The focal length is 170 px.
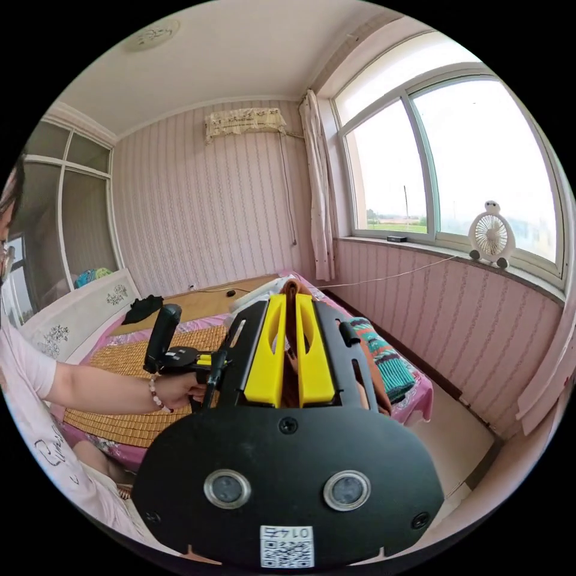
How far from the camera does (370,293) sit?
63.01 inches

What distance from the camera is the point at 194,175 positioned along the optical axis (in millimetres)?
1541

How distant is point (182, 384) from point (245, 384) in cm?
23.4

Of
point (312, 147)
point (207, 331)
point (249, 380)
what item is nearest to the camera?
point (249, 380)

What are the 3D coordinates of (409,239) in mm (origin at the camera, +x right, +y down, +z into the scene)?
(1025, -463, 1173)

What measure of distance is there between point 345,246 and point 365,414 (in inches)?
77.07

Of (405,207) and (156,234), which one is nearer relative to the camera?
(405,207)

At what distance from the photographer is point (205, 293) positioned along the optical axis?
182.1 centimetres

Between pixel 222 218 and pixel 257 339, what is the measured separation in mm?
2150

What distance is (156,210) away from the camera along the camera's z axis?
154.9 centimetres

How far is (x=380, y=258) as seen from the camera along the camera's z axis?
4.449ft

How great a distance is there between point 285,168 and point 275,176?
0.576ft

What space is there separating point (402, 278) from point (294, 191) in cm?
163.8

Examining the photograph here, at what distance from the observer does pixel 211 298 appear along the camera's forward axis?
1656mm

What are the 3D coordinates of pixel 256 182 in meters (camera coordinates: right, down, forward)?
(-0.406, -1.374, 1.778)

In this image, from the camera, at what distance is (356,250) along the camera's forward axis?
1.642 metres

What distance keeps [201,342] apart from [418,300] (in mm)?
1546

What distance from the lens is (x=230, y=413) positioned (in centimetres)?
4.6

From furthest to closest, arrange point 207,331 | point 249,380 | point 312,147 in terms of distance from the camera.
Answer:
point 312,147 > point 207,331 > point 249,380

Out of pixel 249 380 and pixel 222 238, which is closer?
pixel 249 380

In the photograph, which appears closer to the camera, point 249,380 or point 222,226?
point 249,380

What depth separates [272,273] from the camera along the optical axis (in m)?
2.234

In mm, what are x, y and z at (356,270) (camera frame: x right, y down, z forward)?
(729, -251, 1724)
